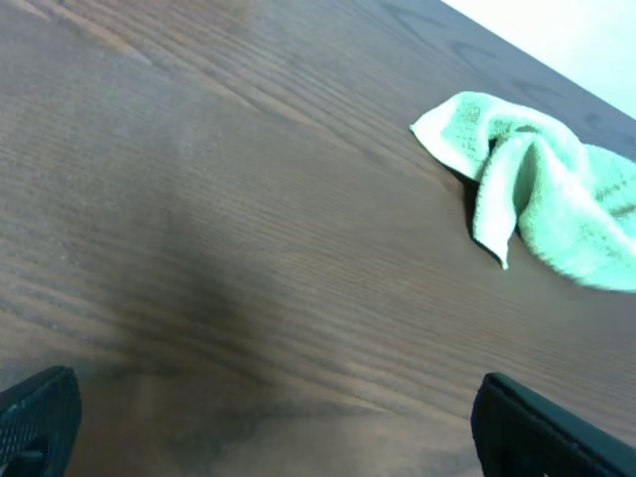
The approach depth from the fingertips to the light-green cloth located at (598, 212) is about 24.3 cm.
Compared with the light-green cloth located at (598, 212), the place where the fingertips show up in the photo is lower.
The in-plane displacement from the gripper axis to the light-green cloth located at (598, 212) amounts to 25.8 cm right and 5.8 cm down.
